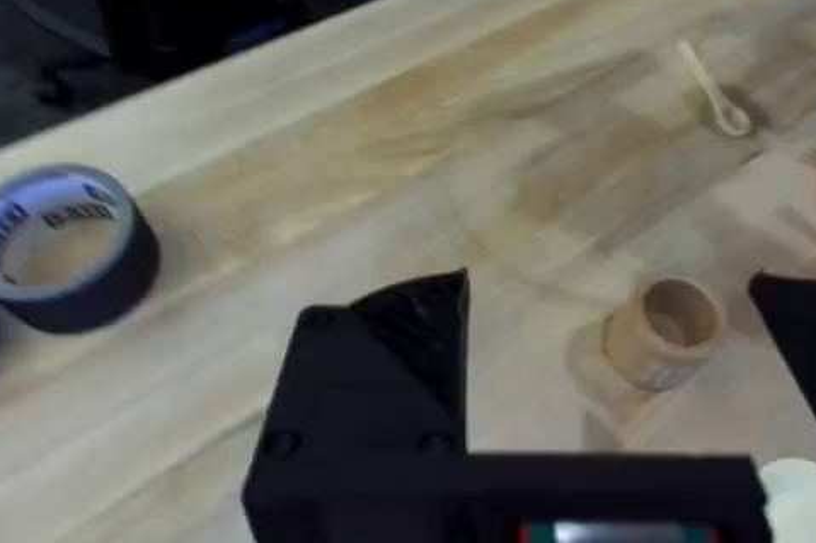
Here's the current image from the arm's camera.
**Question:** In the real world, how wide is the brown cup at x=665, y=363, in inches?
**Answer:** 2.0 inches

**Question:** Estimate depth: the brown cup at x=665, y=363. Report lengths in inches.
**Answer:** 14.1 inches

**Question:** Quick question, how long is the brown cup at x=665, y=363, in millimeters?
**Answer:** 72 millimeters

